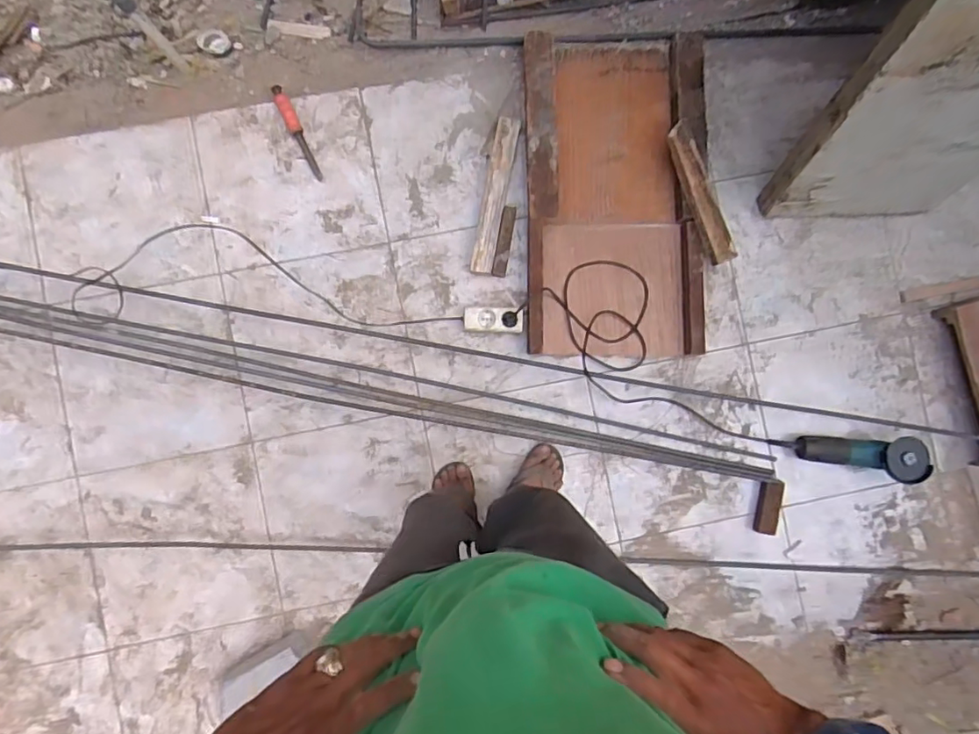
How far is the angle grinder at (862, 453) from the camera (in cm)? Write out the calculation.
Edges: (797, 457), (930, 458)
Physical span ≈ 30.9 cm
Span in the image = √((930 - 797)² + (458 - 457)²) = 133 px
Focal length ≈ 570 px
Depth = focal length · physical span / span in the image = 570 · 30.9 / 133 = 132.4 cm
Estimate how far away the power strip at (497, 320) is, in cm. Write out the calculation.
Edges: (462, 318), (523, 321)
Physical span ≈ 14.3 cm
Span in the image = √((523 - 462)² + (321 - 318)²) = 61 px
Depth = focal length · physical span / span in the image = 570 · 14.3 / 61 = 133.6 cm
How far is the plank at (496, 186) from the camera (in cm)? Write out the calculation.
Edges: (509, 117), (480, 274)
Physical span ≈ 37.6 cm
Span in the image = √((509 - 480)² + (274 - 117)²) = 160 px
Depth = focal length · physical span / span in the image = 570 · 37.6 / 160 = 133.9 cm
